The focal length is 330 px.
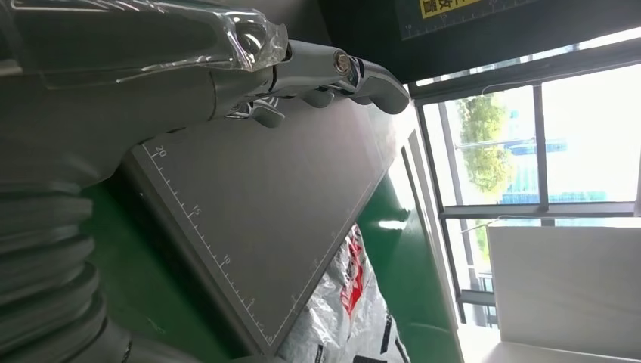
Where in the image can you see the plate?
(265, 212)

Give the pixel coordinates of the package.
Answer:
(355,303)

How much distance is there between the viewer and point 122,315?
20.3cm

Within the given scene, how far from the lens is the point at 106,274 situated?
0.197 m
